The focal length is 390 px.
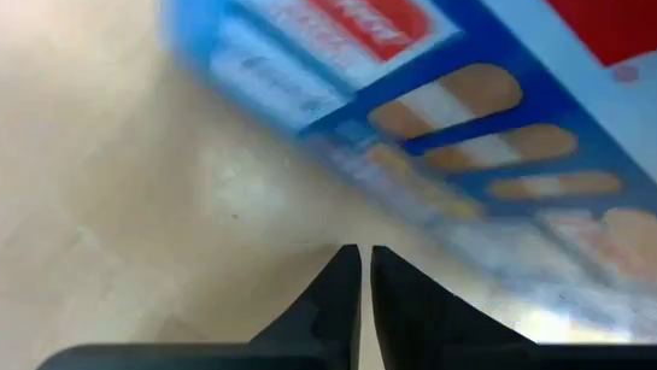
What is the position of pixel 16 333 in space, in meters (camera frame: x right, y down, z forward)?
(-0.076, 0.036, 0.093)

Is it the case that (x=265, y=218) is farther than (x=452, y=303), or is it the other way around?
(x=265, y=218)

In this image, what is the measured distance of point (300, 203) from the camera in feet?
0.407

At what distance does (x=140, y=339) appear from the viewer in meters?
0.106

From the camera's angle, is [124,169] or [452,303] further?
[124,169]

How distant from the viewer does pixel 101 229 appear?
0.339ft

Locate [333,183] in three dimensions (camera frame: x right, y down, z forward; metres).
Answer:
(0.002, 0.000, 0.127)

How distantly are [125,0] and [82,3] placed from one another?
1.1cm

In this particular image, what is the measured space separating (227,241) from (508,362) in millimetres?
92

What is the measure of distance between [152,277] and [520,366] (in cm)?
10.0

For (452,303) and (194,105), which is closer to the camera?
(452,303)

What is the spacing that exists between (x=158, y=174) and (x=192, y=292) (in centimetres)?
3.5

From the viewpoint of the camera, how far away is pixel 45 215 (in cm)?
9.8

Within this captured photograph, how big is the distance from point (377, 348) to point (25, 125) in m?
0.124

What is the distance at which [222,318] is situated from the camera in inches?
4.46

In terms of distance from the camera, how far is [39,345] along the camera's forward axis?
9.5cm

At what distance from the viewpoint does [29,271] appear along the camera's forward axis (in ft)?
0.313

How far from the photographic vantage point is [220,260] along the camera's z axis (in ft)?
0.379

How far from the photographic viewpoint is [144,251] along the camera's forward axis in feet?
0.358

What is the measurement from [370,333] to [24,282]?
0.102m

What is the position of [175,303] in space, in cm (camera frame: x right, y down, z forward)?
(-4.4, 3.4, 11.0)
